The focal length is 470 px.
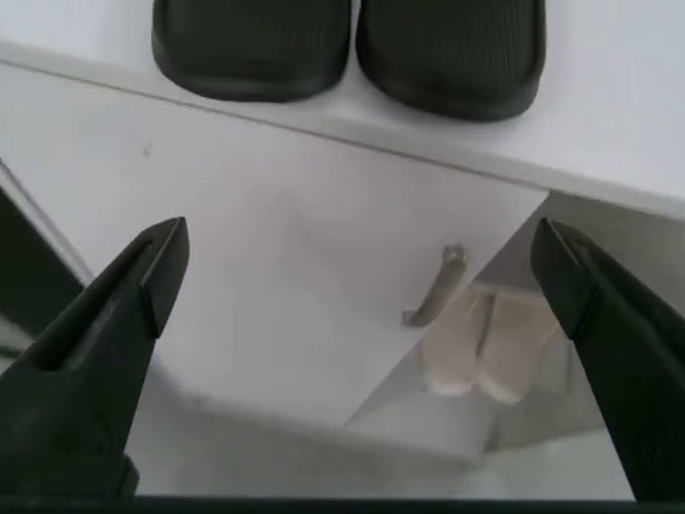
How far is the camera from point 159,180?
26.2 centimetres

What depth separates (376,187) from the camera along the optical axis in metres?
0.229

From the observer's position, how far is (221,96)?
183 mm

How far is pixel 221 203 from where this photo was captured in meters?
0.270

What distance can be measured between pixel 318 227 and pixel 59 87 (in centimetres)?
14.6

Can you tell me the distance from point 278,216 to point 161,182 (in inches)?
2.70

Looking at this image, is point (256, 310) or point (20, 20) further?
point (256, 310)

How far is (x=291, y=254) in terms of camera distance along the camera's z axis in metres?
0.311

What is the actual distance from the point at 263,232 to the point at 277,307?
0.122m

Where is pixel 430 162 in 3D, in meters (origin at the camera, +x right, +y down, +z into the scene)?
(0.038, -0.042, 0.206)

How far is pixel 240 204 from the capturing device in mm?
267

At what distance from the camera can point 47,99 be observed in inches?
8.55

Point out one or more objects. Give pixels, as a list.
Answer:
- door handle [437,289]

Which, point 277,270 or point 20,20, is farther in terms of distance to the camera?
point 277,270

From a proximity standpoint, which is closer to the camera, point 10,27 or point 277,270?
point 10,27

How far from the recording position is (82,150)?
24.9cm

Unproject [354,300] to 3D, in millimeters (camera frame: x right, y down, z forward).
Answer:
(9, 33, 358)

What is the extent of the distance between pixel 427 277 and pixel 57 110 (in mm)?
228
